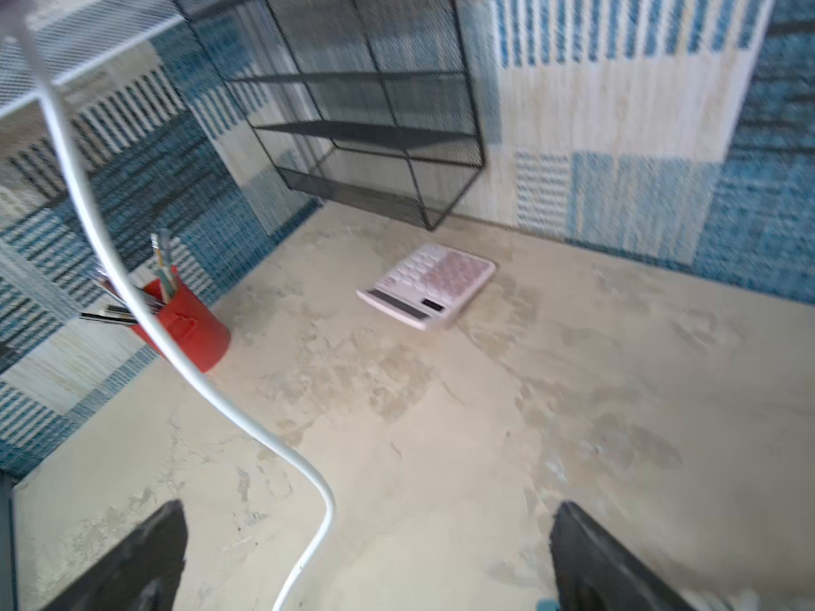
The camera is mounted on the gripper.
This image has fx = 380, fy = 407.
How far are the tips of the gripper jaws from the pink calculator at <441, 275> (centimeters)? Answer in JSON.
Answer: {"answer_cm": 41.2}
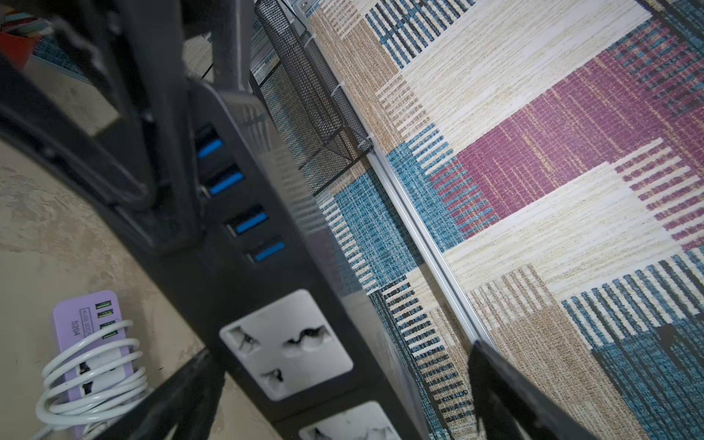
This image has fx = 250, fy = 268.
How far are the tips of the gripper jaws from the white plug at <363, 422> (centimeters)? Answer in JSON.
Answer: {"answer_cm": 2.0}
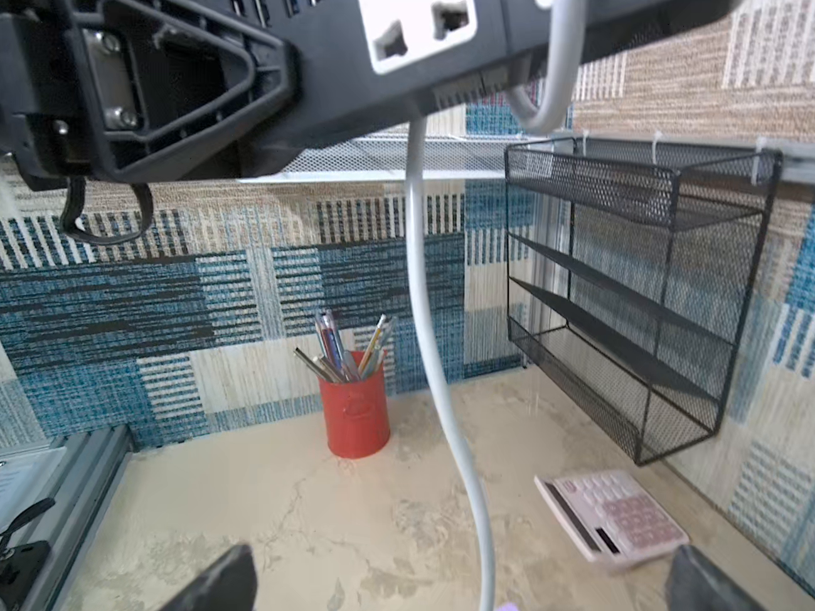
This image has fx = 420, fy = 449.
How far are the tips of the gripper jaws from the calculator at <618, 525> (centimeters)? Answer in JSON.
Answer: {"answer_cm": 44.2}
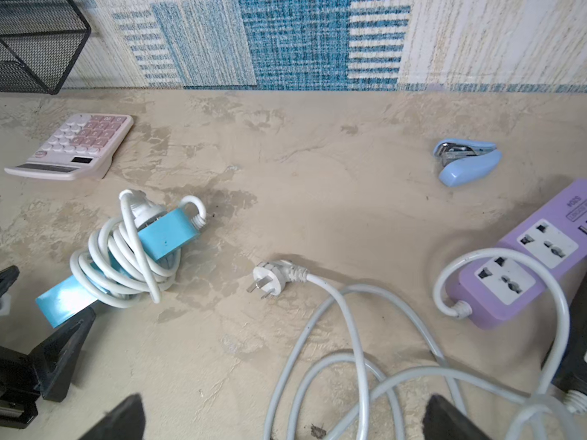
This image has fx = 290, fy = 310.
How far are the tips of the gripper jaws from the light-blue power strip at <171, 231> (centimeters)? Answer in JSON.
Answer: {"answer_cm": 23.4}
